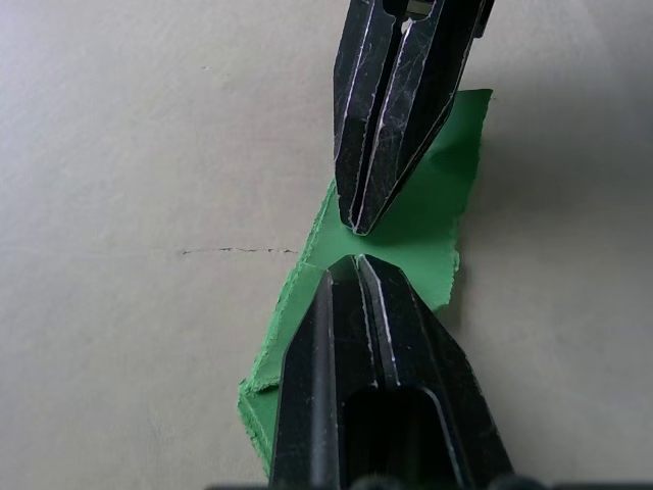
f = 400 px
Estimate the distance from the camera to the paper at (393, 243).
Answer: 11.1 centimetres.
How far is pixel (219, 237) to pixel (254, 430)?
Answer: 5.4 centimetres.
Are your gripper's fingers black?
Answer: Yes, both of my gripper's fingers are black.
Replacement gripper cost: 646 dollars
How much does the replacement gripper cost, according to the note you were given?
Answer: The replacement gripper costs 646 dollars.
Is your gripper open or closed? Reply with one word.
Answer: Open
Taking depth into account, what's the distance between the paper at (393, 243) and pixel (233, 60)?
Answer: 10.9 centimetres.
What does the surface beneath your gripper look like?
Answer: It is a plain, light greyish-beige surface with a thin dark crack or mark on it.
